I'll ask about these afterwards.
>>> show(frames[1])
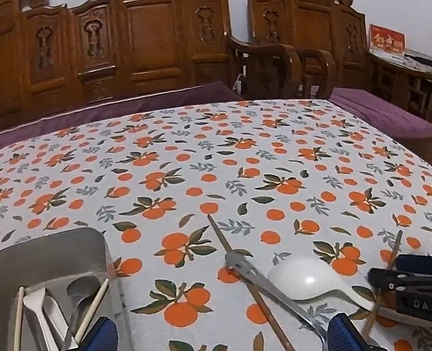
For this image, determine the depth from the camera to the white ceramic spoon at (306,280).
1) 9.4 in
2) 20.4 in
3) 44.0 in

1

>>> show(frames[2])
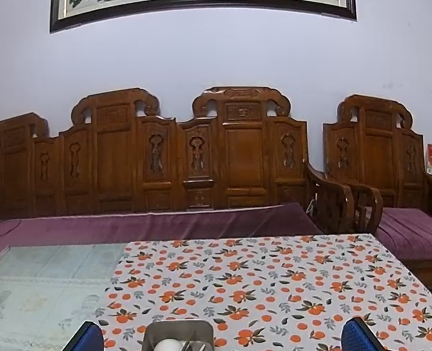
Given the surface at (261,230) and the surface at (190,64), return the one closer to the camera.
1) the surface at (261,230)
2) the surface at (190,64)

1

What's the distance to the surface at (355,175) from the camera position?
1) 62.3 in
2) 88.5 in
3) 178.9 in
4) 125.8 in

1

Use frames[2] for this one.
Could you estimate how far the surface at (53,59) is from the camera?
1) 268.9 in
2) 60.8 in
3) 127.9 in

2

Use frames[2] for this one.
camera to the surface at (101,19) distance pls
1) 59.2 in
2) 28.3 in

1

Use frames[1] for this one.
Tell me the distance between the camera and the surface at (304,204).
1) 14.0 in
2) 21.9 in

1

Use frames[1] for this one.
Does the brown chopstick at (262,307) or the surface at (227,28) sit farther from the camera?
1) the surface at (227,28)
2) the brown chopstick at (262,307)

1

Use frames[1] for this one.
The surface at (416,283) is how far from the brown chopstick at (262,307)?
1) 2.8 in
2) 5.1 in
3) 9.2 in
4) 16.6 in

2

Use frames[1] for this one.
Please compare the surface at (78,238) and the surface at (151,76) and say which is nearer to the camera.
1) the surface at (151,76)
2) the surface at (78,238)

2

